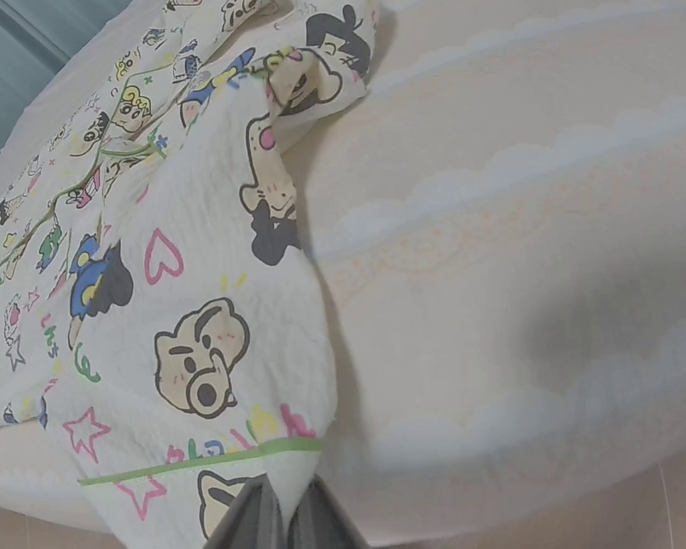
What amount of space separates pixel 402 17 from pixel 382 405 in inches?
8.31

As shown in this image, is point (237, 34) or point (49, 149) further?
point (49, 149)

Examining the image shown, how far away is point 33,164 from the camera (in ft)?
1.136

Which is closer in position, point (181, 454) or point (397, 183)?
point (181, 454)

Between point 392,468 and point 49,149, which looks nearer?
point 392,468

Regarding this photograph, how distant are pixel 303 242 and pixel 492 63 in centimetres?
12.2

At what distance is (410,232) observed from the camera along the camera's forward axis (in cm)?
11.3

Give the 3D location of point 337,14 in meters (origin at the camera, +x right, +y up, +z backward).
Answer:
(0.003, 0.129, -0.141)

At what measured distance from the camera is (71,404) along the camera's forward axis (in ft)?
0.349

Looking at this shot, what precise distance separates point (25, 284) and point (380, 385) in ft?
0.991

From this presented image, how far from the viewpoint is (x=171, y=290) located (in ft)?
0.364

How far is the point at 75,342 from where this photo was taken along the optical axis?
0.120 meters

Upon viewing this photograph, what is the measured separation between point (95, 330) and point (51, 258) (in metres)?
0.148

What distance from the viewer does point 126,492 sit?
3.47 inches

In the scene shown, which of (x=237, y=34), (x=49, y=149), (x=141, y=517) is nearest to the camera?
(x=141, y=517)

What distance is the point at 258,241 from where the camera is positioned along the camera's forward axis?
0.111 metres

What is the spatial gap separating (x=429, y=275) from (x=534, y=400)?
4.8 cm

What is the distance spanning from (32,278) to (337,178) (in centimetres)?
26.7

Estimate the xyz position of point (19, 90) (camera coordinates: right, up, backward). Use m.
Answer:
(-1.469, 0.951, -0.965)

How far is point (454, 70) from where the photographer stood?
14.0 centimetres

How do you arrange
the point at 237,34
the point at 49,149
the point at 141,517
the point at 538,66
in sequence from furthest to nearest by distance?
the point at 49,149
the point at 237,34
the point at 538,66
the point at 141,517

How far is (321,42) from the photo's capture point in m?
0.143

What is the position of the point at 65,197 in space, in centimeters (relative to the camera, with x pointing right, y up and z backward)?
(-23.4, 7.4, -21.5)
